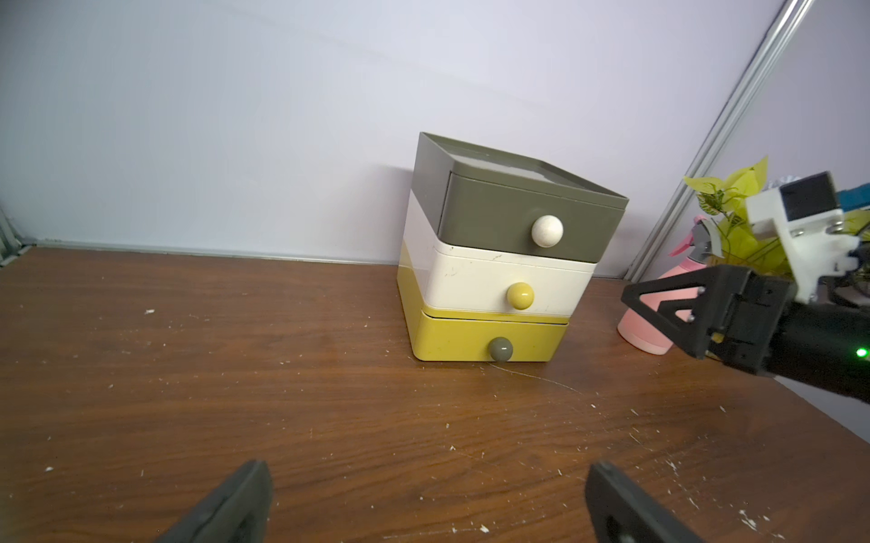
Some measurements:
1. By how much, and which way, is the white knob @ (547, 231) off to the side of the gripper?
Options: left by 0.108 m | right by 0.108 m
right by 0.108 m
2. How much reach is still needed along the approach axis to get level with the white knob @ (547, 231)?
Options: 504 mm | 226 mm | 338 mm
226 mm
